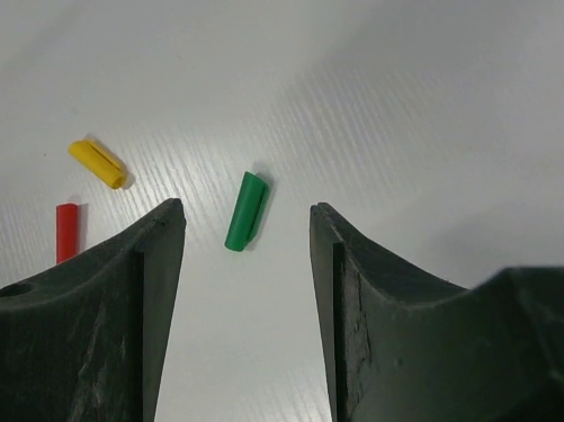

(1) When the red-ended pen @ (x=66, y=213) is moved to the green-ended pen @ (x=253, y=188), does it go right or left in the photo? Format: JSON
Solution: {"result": "right"}
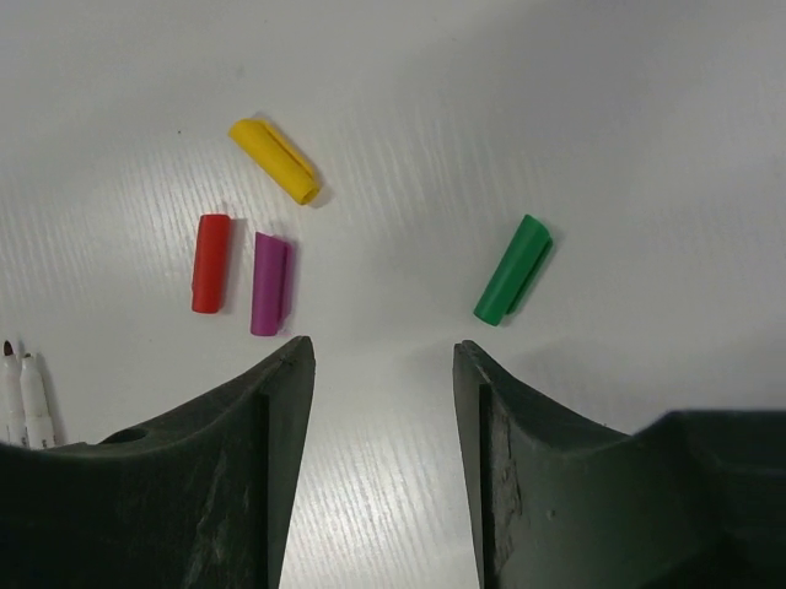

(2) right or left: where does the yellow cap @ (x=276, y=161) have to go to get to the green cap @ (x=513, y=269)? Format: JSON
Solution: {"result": "right"}
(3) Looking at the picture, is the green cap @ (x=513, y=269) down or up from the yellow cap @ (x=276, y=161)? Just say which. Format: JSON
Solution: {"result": "down"}
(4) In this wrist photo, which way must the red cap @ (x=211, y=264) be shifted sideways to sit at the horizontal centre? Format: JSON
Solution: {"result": "right"}
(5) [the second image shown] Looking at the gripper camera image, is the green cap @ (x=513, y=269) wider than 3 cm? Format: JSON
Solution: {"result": false}
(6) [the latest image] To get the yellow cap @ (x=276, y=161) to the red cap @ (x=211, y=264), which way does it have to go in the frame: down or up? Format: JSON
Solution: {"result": "down"}
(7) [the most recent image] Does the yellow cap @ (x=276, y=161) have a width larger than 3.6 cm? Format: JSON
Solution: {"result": false}
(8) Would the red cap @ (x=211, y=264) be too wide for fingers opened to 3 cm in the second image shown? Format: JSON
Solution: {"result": false}
